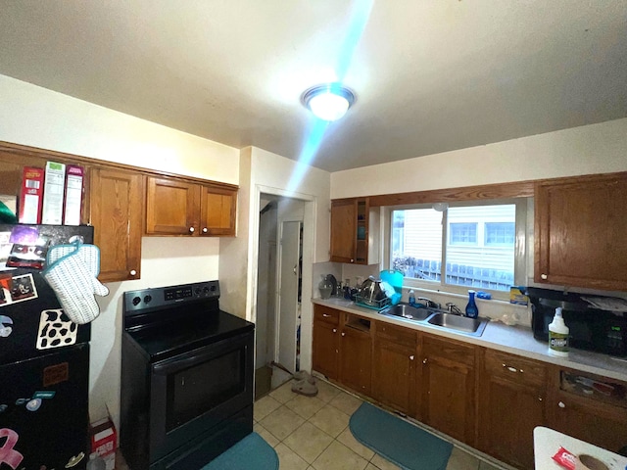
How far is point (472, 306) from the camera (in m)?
2.320
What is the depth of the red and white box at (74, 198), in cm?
142.3
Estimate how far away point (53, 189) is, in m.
1.365
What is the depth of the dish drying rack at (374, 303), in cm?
259.4
